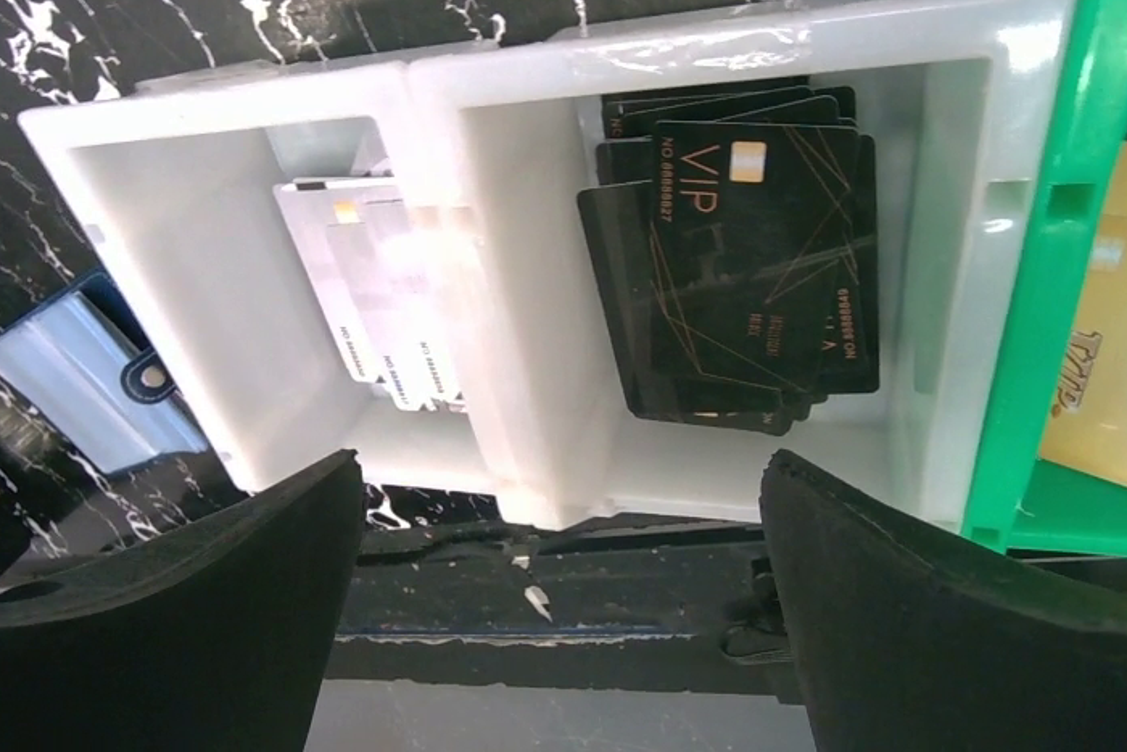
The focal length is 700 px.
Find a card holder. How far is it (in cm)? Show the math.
Pixel: (73, 356)
Edge pixels: (38, 307), (142, 462)
Apparent span = sqrt((142 - 38)**2 + (462 - 307)**2) = 187 px
Real span ~ 10.4 cm
Distance from the camera = focal length * real span / apparent span = 700 * 10.4 / 187 = 38.9 cm
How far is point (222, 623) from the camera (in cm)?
8.8
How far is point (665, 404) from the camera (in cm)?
24.6
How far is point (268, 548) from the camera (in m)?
0.101
